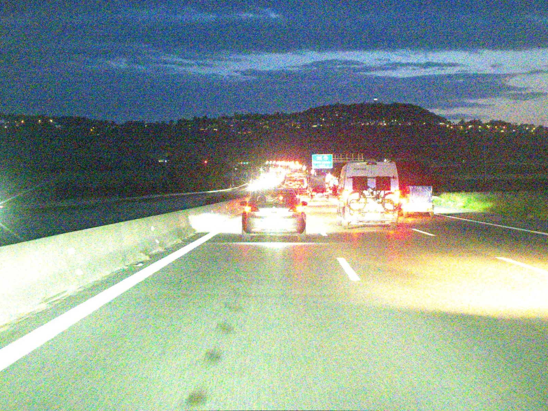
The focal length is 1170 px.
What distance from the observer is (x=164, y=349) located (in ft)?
35.6

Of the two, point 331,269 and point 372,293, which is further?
point 331,269

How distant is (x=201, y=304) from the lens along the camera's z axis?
48.8 ft

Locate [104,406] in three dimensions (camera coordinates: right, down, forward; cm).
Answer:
(-116, 137, 805)

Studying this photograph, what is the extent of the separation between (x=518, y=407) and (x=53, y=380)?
3.61 m

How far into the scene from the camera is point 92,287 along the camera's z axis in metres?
17.3

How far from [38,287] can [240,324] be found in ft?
10.2

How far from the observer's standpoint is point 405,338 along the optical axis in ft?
38.3

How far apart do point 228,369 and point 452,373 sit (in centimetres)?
184

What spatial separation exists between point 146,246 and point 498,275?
25.7 feet

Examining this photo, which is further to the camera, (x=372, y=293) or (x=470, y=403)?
(x=372, y=293)

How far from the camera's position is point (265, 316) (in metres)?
13.7

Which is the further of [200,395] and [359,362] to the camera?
[359,362]

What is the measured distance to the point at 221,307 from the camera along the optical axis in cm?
1452

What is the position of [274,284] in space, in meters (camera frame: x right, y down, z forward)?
(0.01, 1.22, 18.22)

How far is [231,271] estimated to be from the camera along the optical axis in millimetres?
20771

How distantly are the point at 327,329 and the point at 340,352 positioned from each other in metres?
1.65

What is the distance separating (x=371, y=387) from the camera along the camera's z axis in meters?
8.92

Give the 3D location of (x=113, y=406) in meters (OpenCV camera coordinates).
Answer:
(-1.09, 1.37, 8.02)

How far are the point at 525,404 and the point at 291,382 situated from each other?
183 cm

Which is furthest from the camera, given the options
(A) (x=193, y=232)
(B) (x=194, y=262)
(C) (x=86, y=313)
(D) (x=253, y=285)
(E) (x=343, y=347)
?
(A) (x=193, y=232)

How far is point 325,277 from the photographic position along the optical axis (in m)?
19.3

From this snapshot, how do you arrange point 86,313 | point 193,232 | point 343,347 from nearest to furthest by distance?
point 343,347 → point 86,313 → point 193,232
